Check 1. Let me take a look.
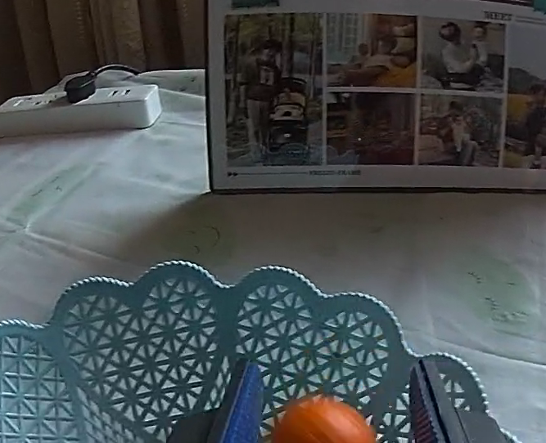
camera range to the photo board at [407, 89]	335 mm
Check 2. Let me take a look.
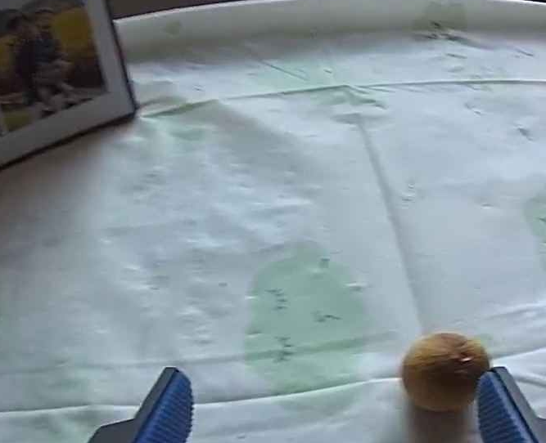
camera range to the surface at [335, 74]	308 mm
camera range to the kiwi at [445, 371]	138 mm
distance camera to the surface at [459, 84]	293 mm
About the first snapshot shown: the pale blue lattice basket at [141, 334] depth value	208 mm
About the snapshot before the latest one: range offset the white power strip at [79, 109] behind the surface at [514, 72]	142 mm
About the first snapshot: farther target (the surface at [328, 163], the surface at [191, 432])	The surface at [328, 163]
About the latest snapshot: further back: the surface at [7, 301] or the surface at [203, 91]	The surface at [203, 91]
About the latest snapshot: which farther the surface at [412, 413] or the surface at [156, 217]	The surface at [156, 217]
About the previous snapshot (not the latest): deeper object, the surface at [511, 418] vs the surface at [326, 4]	The surface at [326, 4]
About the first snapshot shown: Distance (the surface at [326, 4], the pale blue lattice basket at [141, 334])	245 mm
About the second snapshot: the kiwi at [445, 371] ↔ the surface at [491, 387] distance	37 mm
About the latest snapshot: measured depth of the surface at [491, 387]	101 mm
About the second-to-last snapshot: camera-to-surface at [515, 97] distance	330 mm
